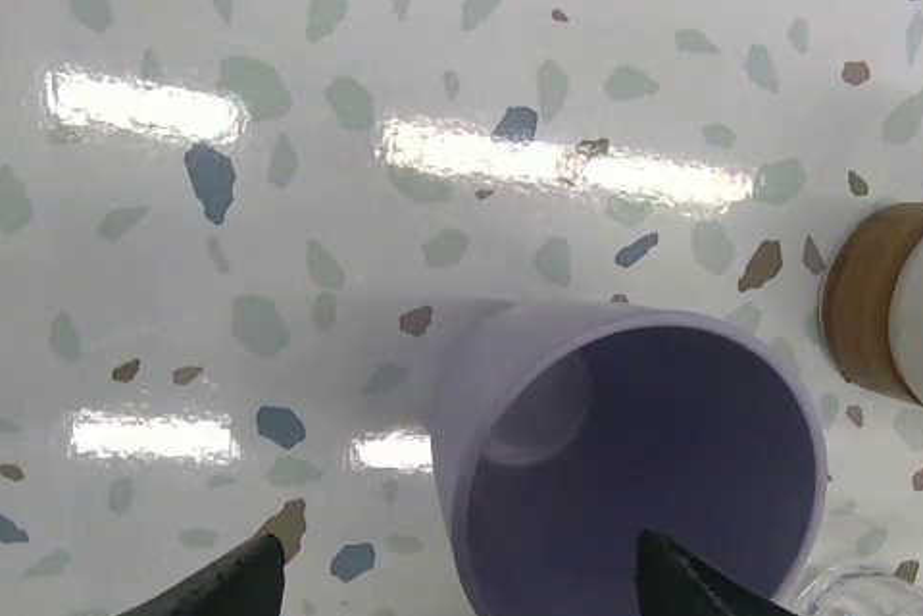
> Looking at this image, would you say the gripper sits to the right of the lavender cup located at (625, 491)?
No.
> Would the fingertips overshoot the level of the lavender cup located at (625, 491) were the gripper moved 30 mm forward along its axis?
No.
